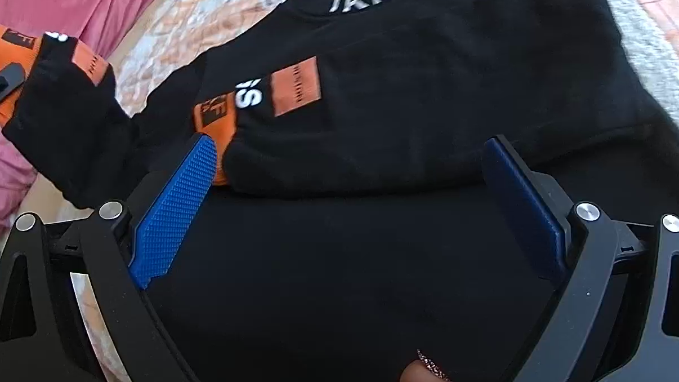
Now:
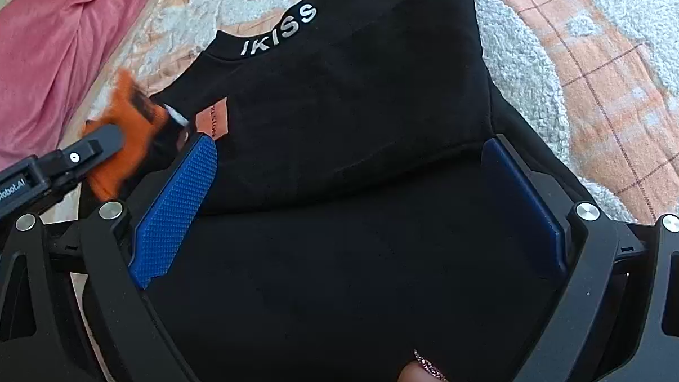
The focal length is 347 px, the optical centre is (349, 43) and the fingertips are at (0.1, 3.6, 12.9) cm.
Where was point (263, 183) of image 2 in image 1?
[374, 161]
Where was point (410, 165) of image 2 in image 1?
[564, 150]
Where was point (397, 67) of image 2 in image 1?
[532, 43]
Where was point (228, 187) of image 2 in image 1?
[323, 165]
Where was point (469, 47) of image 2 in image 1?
[611, 30]
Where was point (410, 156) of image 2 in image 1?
[566, 140]
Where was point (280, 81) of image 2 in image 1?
[387, 45]
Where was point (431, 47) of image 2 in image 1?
[570, 25]
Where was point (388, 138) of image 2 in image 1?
[536, 119]
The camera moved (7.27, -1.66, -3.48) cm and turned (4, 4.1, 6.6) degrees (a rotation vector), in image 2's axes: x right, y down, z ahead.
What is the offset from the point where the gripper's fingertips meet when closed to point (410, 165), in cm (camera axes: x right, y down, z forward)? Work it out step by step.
Same point in image 1: (564, 150)
Lens distortion: too large to triangulate
Depth ≈ 18.8 cm
Right of the camera ≈ 3.5 cm
Down from the camera ≈ 7.0 cm
Offset = (right, down, depth) - fingertips = (3.5, 7.0, 18.8) - (0.1, 3.6, 12.9) = (3.4, 3.4, 5.9) cm
Between the fingers? no
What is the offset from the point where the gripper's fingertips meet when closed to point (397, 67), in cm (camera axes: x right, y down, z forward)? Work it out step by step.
Same point in image 1: (532, 43)
Lens distortion: too large to triangulate
Depth ≈ 25.3 cm
Right of the camera = (x - centre x) × depth / focal length = (397 - 349) × 25.3 / 347 = 3.5 cm
Down from the camera = (y - centre y) × depth / focal length = (67 - 43) × 25.3 / 347 = 1.7 cm
Offset = (right, down, depth) - fingertips = (3.5, 1.7, 25.3) - (0.1, 3.6, 12.9) = (3.4, -1.9, 12.4) cm
Between the fingers? no
